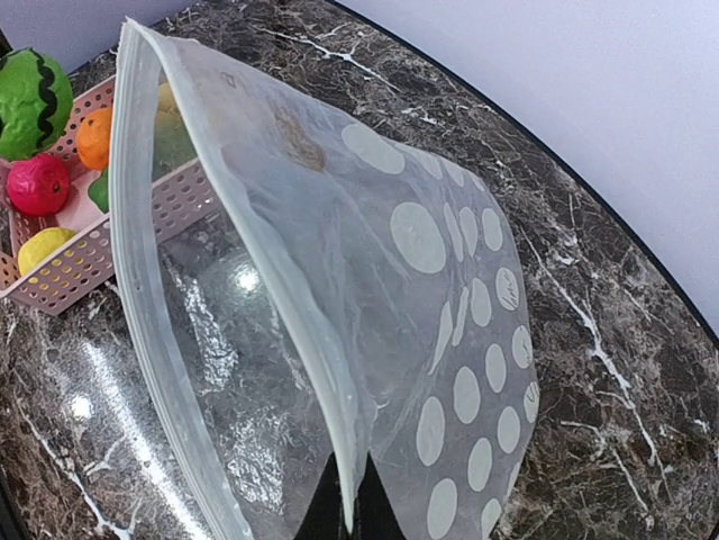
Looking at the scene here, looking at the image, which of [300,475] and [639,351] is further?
[639,351]

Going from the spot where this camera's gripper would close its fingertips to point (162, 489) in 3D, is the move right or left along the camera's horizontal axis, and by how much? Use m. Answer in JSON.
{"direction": "left", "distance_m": 0.155}

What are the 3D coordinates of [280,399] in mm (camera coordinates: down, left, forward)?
(103, 55, 294)

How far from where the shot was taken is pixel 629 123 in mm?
313

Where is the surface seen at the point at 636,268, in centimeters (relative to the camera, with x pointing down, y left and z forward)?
(-0.3, -31.7, 34.4)

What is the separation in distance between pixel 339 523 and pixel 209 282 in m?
0.298

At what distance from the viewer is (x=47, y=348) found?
302 mm

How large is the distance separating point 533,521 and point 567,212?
1.019 ft

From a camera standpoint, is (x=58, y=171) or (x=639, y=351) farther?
(x=58, y=171)

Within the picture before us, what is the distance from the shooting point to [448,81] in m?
0.452

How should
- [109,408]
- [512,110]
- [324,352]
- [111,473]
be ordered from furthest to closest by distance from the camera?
[512,110]
[109,408]
[111,473]
[324,352]

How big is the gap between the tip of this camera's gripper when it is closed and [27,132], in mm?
267

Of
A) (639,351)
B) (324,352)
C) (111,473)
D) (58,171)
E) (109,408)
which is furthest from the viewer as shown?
(58,171)

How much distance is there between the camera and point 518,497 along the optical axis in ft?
0.847

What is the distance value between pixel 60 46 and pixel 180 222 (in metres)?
0.522

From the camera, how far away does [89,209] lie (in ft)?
1.206

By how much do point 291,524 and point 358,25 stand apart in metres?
0.630

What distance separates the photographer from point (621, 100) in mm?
306

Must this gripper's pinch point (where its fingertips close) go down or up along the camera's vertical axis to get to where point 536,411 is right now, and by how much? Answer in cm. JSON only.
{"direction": "down", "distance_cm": 6.7}

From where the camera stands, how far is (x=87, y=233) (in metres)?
0.266

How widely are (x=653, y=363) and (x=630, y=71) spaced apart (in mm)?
297

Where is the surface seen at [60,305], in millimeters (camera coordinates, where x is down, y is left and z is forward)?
(34, 287, 307)

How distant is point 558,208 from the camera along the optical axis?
0.373 m

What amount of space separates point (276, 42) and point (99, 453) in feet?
1.829

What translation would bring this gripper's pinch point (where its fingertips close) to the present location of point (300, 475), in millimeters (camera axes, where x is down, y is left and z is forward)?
(106, 38, 175)

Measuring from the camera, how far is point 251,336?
1.032ft

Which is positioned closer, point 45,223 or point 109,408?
point 109,408
